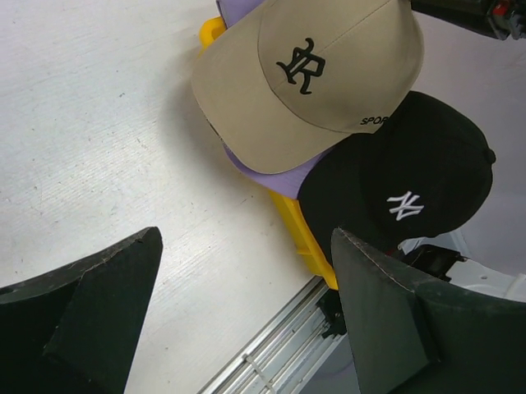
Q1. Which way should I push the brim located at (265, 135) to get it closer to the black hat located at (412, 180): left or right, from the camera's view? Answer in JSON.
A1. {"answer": "right"}

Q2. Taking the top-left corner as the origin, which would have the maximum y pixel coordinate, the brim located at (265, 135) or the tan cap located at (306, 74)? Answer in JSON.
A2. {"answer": "the brim"}

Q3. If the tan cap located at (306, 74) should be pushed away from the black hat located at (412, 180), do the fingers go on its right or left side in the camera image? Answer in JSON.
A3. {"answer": "right"}

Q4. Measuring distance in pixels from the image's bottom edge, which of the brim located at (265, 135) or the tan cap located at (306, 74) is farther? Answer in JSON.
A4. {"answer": "the tan cap"}

